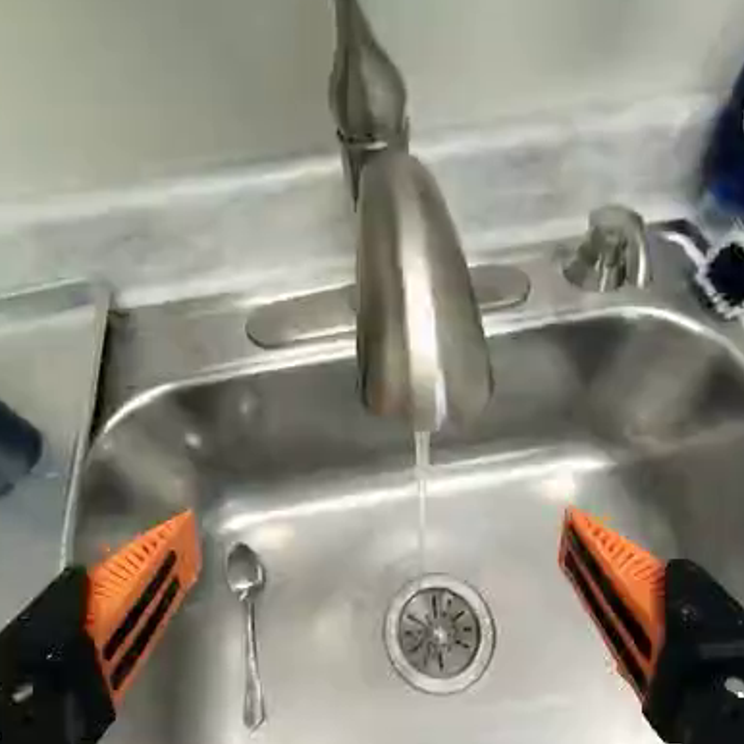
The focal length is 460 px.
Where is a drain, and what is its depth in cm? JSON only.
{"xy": [440, 623], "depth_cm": 48.6}
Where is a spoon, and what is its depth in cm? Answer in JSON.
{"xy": [243, 569], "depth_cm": 50.7}
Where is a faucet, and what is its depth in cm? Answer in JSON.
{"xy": [423, 353], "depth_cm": 16.3}
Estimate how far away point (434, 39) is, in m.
0.35
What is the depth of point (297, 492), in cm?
54.1
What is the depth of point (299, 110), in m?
0.38
